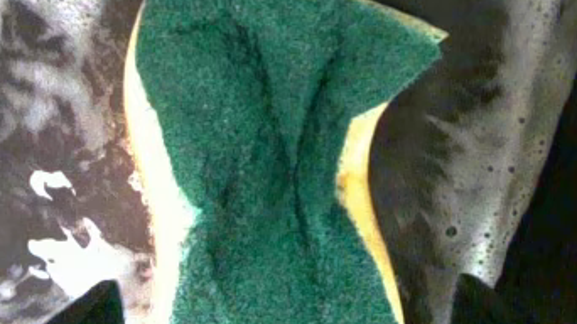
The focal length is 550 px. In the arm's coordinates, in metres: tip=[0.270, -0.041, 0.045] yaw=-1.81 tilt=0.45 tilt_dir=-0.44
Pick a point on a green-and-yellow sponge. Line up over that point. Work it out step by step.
Green-and-yellow sponge: pixel (275, 147)
Going straight down, the gripper lands at: (281, 289)
Gap right in the image: about -0.002 m
Gap up in the image: about 0.027 m
Image right, in the arm's axes = (cos(yaw), sin(yaw)) = (cos(-1.81), sin(-1.81)) = (-0.237, -0.972)
Image up, in the arm's axes = (-sin(yaw), cos(yaw)) = (0.972, -0.237)
Move = gap right * image right + gap up * image up = -0.002 * (-0.237, -0.972) + 0.027 * (0.972, -0.237) = (0.027, -0.004) m
New position = tip + move = (0.270, -0.041) + (0.027, -0.004) = (0.297, -0.045) m
Length of the move = sqrt(0.027^2 + (-0.004)^2) = 0.027 m
Already lined up (within 0.02 m)? 0.027 >= 0.02, so no
